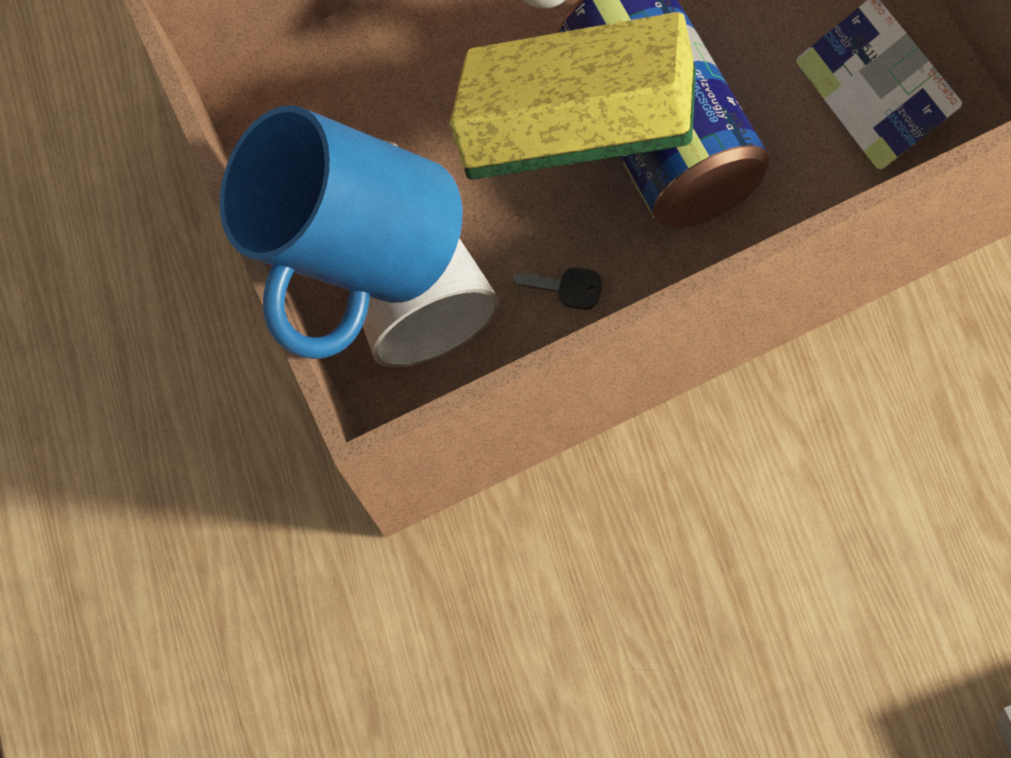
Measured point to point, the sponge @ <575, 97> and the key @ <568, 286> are 12.7 centimetres apart.
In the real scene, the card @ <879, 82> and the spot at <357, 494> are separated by 35.2 centimetres, point to point.
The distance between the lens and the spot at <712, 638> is 96.5 centimetres.
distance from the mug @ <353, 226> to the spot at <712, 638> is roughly 27.1 centimetres
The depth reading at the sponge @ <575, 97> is 93.8 centimetres.
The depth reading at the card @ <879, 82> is 103.4 centimetres.
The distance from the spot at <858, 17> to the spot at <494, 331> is 25.6 centimetres.
